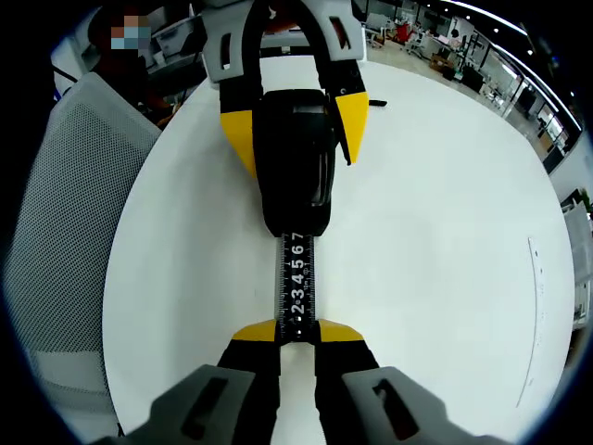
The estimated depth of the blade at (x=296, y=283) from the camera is 12 centimetres.
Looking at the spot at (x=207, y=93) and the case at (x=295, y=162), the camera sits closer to the case at (x=295, y=162).
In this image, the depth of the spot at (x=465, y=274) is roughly 13 centimetres.
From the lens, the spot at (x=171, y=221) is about 16 centimetres away.
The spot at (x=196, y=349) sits 11 centimetres from the camera.
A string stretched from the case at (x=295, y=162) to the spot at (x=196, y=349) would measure 15 centimetres.
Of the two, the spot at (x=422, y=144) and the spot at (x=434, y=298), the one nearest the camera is the spot at (x=434, y=298).
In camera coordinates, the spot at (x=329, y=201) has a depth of 12 centimetres.
